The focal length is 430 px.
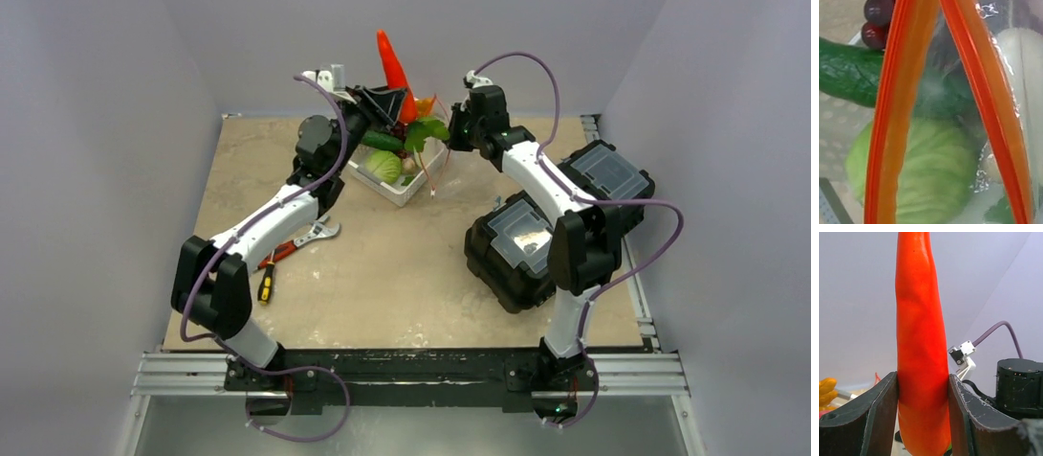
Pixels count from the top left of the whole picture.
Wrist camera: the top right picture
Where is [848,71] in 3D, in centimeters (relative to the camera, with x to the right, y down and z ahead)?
(-5.3, -2.6, 31.1)

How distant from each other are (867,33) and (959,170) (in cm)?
11.2

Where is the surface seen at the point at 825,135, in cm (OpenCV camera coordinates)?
(-8.7, 2.1, 40.0)

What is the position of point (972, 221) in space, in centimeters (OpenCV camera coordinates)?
(3.1, 8.3, 32.6)

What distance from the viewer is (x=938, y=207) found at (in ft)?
1.01

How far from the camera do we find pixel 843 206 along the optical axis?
34.0cm

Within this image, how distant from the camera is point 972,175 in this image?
12.50 inches

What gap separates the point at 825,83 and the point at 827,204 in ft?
0.29

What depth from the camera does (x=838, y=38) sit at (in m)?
0.50

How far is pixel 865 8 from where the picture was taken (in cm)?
29.4

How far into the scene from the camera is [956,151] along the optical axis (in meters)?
0.31

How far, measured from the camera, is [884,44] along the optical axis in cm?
30.5

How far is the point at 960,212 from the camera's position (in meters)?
0.32

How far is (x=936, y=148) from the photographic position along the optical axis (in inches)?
12.10
